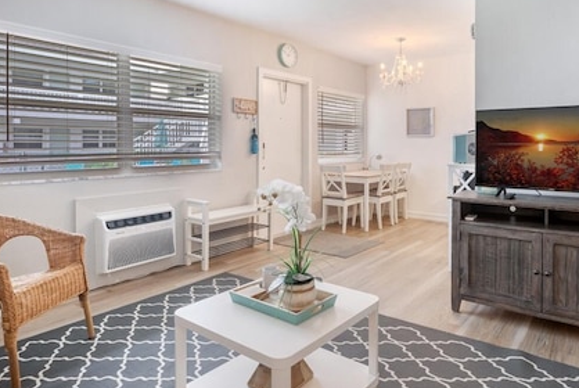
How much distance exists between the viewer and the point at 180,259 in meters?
3.99

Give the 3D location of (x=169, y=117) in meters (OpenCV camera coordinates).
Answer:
(-1.10, -0.73, 3.91)

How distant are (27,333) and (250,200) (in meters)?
2.35

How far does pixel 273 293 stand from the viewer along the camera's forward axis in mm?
1779

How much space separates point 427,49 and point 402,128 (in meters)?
1.36

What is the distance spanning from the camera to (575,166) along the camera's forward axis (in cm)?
223

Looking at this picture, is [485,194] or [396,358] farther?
[485,194]

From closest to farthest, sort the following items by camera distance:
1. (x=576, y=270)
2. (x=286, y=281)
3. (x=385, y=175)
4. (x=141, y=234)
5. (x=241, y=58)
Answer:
(x=286, y=281) < (x=576, y=270) < (x=141, y=234) < (x=241, y=58) < (x=385, y=175)

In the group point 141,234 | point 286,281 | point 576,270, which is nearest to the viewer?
point 286,281

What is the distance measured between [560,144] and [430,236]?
2.68 meters

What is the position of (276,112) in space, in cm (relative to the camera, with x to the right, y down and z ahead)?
(-13, -102, 499)

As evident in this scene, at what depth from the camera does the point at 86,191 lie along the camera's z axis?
3.40m

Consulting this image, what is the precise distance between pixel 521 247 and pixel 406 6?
2482 millimetres

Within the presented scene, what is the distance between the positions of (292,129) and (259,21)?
1465 mm

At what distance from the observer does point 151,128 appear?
3786 millimetres

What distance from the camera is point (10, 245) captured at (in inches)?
120

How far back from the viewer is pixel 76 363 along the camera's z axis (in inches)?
91.0

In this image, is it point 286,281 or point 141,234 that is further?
point 141,234

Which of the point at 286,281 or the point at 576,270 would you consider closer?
the point at 286,281

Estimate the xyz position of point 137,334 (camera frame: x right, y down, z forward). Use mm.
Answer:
(-905, 859, 2615)

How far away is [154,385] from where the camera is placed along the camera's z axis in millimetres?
2061

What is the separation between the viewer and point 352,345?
2319 millimetres

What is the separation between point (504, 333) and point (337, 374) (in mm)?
1211
